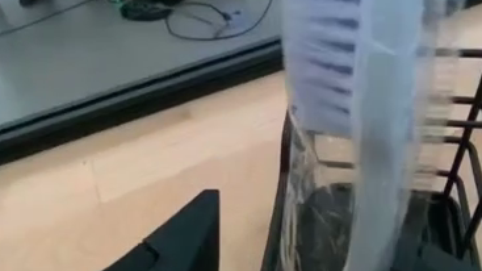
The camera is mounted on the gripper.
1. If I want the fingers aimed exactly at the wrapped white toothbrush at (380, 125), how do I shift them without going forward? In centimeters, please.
Right by 1.1cm / up by 3.7cm.
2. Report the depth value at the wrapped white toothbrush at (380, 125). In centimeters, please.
About 5.6cm.
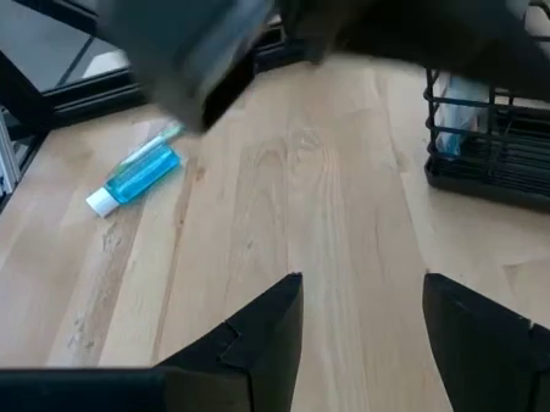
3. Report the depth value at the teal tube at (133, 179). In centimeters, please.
About 36.7cm.
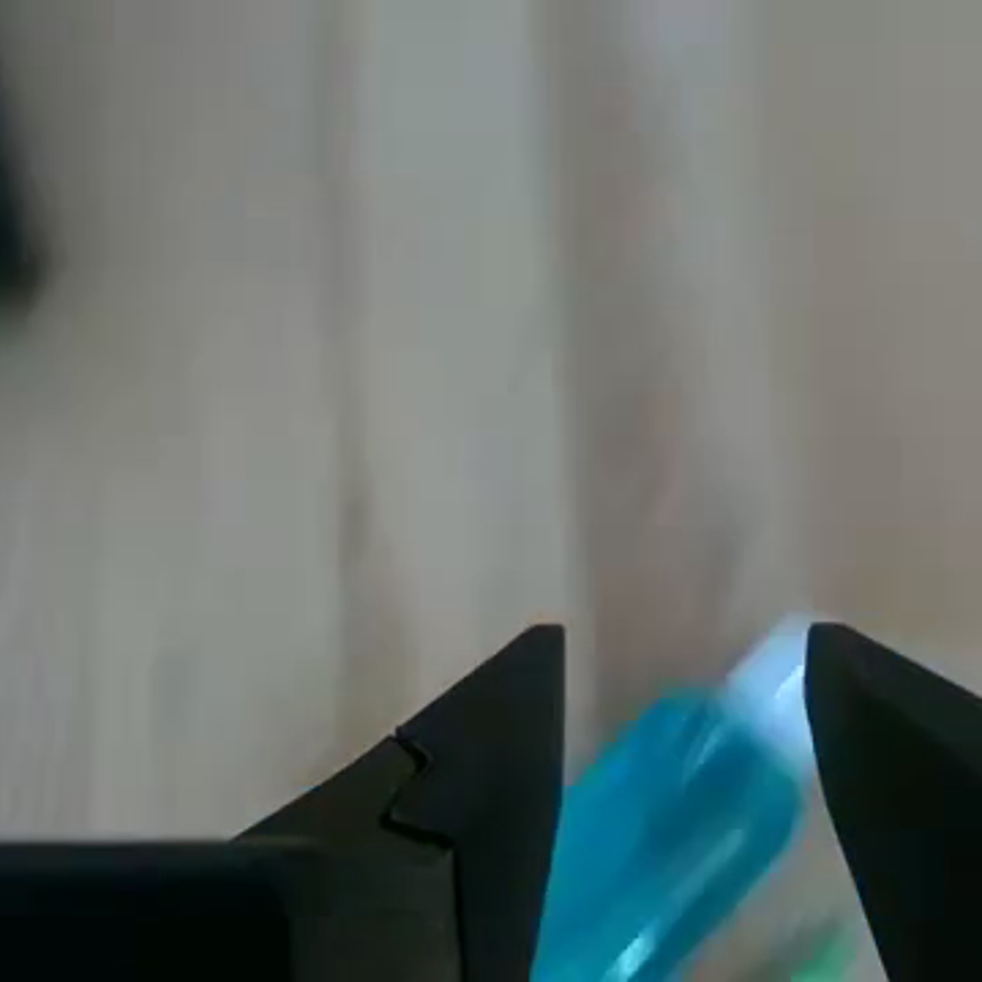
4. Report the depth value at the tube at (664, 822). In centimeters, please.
About 15.4cm.
